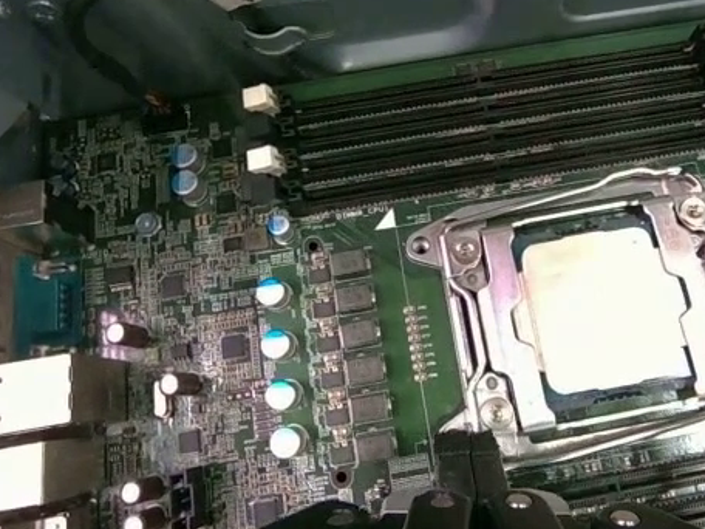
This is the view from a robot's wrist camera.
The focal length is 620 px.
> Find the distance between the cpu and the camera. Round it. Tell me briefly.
The depth is 7 inches.
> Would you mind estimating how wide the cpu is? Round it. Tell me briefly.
Just about 2 inches.
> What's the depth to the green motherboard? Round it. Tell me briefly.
The depth is 7 inches.
